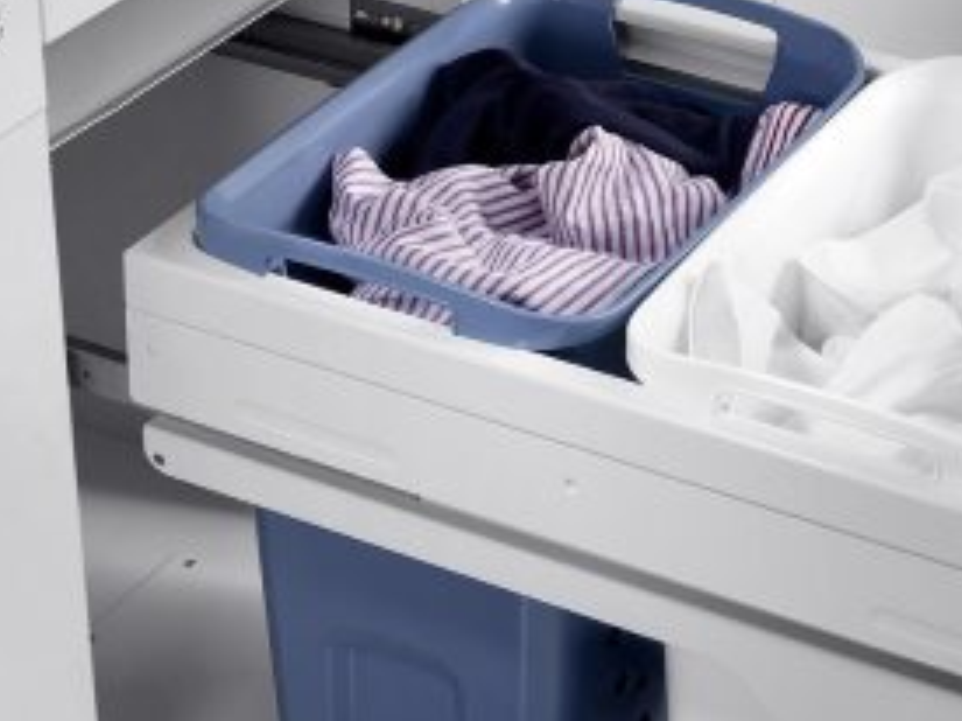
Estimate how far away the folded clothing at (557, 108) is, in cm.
181.7
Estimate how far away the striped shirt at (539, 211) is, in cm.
171.1
